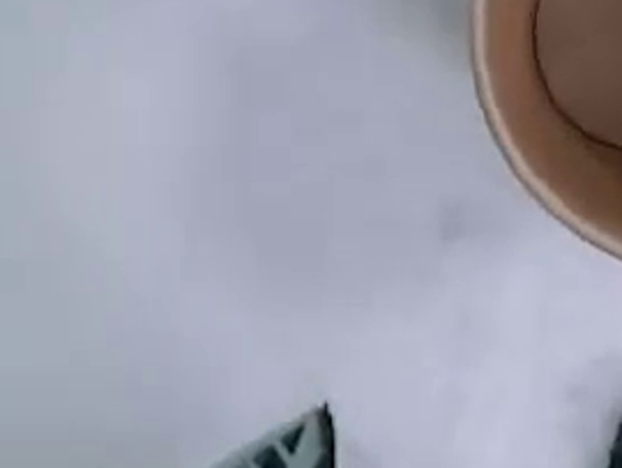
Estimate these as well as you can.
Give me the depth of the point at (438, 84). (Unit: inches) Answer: Around 9 inches.
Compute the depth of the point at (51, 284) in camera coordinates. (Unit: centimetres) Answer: Depth: 27 centimetres.
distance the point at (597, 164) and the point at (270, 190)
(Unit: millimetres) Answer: It comes to 81 millimetres.
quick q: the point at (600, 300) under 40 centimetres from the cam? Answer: Yes
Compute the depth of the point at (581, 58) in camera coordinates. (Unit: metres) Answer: The camera is 0.23 metres from the point at (581, 58).
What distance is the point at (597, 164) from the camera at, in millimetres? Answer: Depth: 206 millimetres.
